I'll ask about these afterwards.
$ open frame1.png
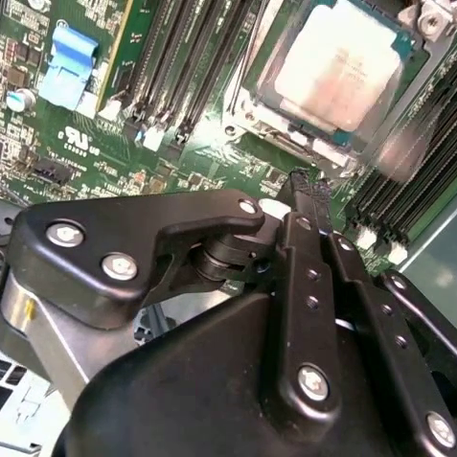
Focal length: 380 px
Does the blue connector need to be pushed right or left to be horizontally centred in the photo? right
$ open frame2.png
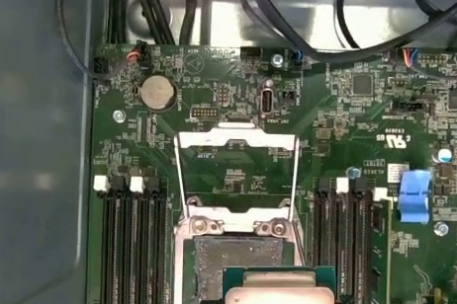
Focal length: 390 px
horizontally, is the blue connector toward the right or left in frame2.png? right
